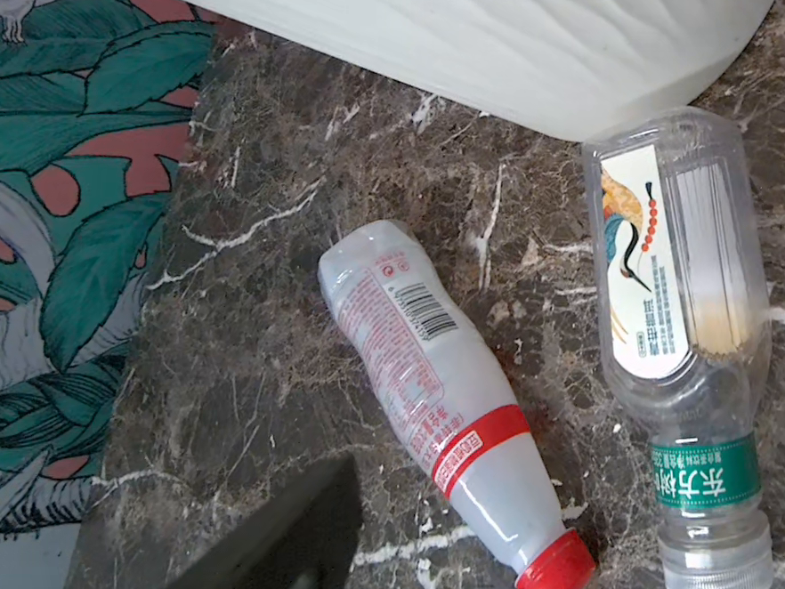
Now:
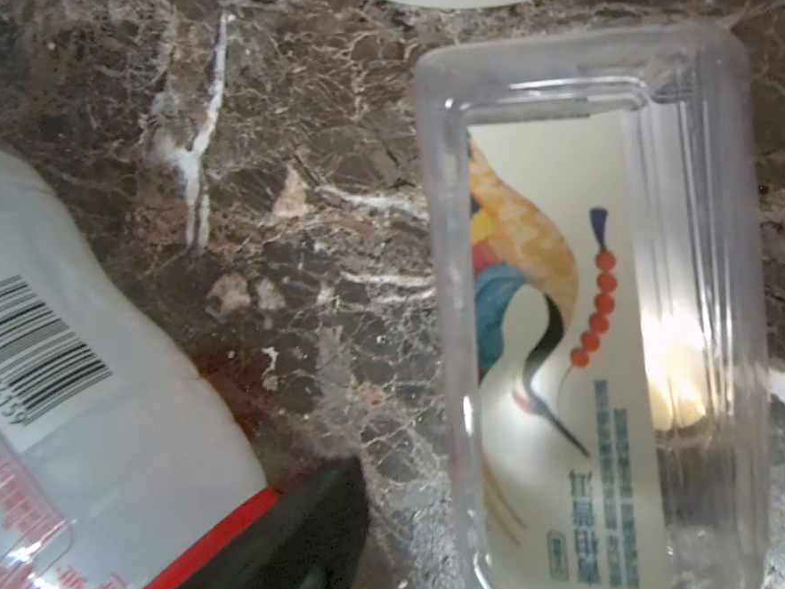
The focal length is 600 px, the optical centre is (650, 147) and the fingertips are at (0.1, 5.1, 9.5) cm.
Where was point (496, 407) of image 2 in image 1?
[613, 277]
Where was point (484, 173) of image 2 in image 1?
[606, 178]
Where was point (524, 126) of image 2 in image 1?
[622, 156]
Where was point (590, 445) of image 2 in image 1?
[650, 286]
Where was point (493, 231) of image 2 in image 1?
[611, 201]
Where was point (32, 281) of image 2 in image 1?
[426, 285]
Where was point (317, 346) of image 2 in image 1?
[542, 334]
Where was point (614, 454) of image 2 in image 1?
[661, 288]
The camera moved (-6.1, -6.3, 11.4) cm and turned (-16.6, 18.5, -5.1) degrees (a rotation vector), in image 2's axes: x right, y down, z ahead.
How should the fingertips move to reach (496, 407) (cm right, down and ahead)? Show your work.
Match in image 1: (613, 277)
Lens distortion: small
Corrected for the turn = (613, 277) rotated by (16.6, -18.5, 5.1) degrees = (405, 90)
Shift in y = 90 − 407 = -317 px
Pixels from centre = 90 − 147 = -57 px
Depth = (focal length × move down − pixels from centre × move ahead) ÷ shift = (600 × (-6.3) − (-57) × 11.4) ÷ (-317) = (-3780 − (-649.8)) ÷ (-317) = -3130.2 ÷ (-317) = 9.9 cm
Right of the camera ≈ -2.5 cm
Down from the camera ≈ 4.0 cm
From the fingertips = (right, down, depth) − fingertips = (-2.5, 4.0, 9.9) − (0.1, 5.1, 9.5) = (-2.6, -1.1, 0.4) cm
Between the fingers? maybe
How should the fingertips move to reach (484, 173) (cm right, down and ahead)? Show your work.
Match in image 1: (606, 178)
Lens distortion: small
Corrected for the turn = (606, 178) rotated by (16.6, -18.5, 5.1) degrees = (399, -19)
Shift in y = -19 − 173 = -192 px
Pixels from centre = -19 − 147 = -166 px
Depth = (focal length × move down − pixels from centre × move ahead) ÷ shift = (600 × (-6.3) − (-166) × 11.4) ÷ (-192) = (-3780 − (-1892.4)) ÷ (-192) = -1887.6 ÷ (-192) = 9.8 cm
Right of the camera = (x − centre x) × depth ÷ focal length = (484 − 650) × 9.8 ÷ 600 = -2.7 cm
Down from the camera = (y − centre y) × depth ÷ focal length = (173 − 147) × 9.8 ÷ 600 = 0.4 cm
From the fingertips = (right, down, depth) − fingertips = (-2.7, 0.4, 9.8) − (0.1, 5.1, 9.5) = (-2.8, -4.7, 0.3) cm
Between the fingers? no
